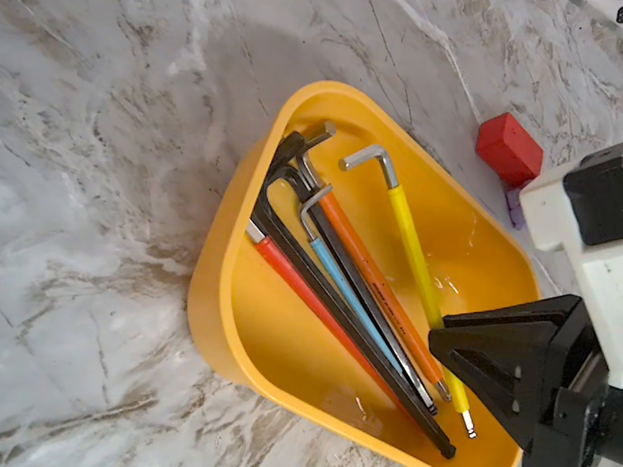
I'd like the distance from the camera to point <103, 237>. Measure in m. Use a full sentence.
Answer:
The z-distance from the camera to point <103, 237> is 0.267m.
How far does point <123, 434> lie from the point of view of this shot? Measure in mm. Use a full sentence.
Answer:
In this image, the depth of point <123, 434> is roughly 254mm.
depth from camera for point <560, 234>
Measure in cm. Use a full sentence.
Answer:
Point <560, 234> is at a depth of 21.9cm.
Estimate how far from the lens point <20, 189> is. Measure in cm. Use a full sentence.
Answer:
Point <20, 189> sits 24.9cm from the camera.
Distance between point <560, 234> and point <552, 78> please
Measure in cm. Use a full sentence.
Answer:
The distance from point <560, 234> to point <552, 78> is 40.6cm.
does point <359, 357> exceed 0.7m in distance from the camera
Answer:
Nope
